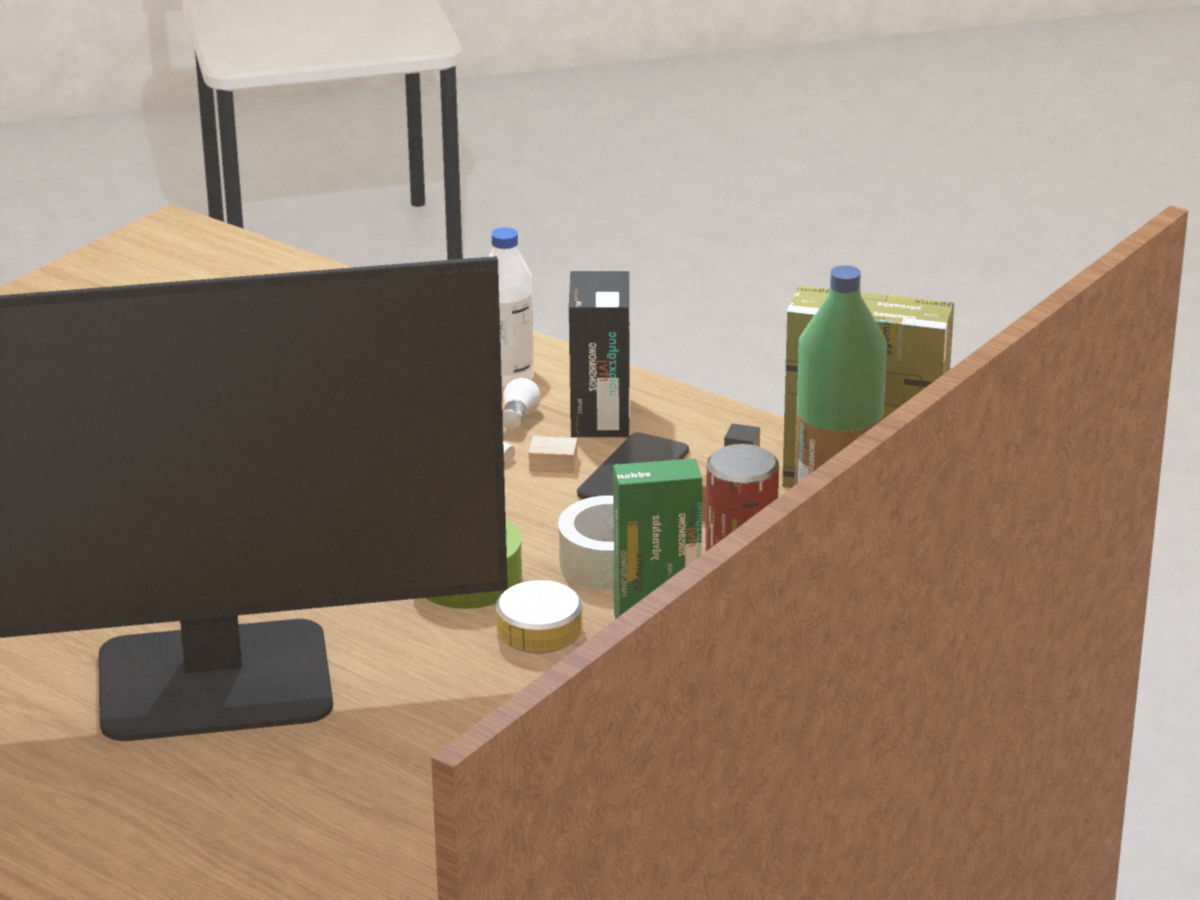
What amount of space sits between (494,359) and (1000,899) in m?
0.80

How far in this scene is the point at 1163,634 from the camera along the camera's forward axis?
406.2 centimetres

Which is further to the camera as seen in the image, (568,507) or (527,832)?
(568,507)

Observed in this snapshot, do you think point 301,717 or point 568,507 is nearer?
point 301,717

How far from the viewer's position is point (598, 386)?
10.179ft

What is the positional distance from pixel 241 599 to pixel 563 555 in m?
0.36

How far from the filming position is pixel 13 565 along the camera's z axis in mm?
2626

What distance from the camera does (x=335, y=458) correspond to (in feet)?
8.61

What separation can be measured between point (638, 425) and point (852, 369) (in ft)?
1.38

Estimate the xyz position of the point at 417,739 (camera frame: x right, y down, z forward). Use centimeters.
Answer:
(-17.1, 27.1, 264.8)

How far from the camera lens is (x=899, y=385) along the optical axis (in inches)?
115.82

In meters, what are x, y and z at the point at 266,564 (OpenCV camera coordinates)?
(-0.315, 0.108, 2.669)

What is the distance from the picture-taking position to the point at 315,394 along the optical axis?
8.489ft

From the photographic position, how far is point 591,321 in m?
3.06

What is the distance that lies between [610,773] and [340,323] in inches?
23.09

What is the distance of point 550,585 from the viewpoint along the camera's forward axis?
2.81m

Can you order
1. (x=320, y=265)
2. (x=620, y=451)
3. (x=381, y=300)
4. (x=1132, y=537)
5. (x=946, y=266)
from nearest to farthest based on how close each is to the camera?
(x=381, y=300) < (x=1132, y=537) < (x=620, y=451) < (x=320, y=265) < (x=946, y=266)
